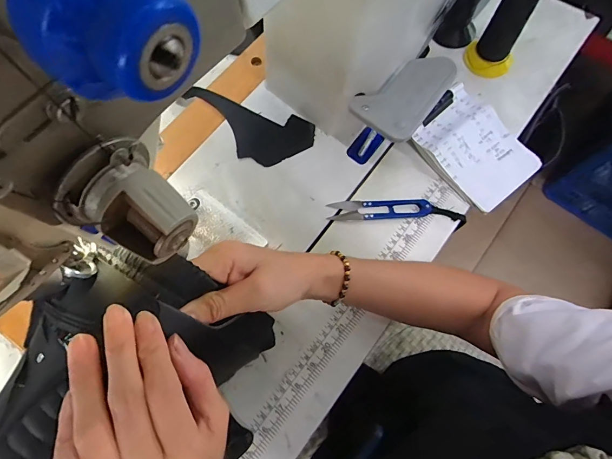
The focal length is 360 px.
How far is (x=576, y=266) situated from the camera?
1304mm

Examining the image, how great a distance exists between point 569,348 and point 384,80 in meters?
0.280

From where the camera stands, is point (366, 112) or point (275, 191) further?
point (275, 191)

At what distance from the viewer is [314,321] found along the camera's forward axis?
1.288 feet

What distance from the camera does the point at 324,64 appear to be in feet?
1.155

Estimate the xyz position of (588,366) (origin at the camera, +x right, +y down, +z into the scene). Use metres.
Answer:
(0.186, 0.090, 0.237)

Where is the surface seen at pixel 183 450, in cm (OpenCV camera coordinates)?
(-5.9, 10.7, 17.4)

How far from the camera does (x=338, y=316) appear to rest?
394 mm

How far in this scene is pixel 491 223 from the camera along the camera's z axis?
1409 mm

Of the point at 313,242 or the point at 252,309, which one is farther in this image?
the point at 313,242

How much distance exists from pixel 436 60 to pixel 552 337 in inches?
11.27

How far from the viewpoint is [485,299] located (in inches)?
13.59

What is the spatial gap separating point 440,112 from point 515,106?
4.95 inches

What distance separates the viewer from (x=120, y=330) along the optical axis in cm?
18.8

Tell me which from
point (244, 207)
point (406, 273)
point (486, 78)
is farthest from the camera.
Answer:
point (486, 78)

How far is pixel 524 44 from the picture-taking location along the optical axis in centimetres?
53.1

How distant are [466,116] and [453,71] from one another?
0.097 meters

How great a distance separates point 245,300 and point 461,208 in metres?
0.301

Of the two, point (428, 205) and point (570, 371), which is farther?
point (428, 205)

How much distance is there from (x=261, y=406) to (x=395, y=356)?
27.4 cm

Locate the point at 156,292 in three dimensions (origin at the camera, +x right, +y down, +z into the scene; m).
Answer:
(-0.087, 0.037, 0.210)

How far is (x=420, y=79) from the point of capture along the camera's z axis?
378 mm

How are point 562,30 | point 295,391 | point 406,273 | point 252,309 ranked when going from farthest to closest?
point 562,30
point 295,391
point 406,273
point 252,309
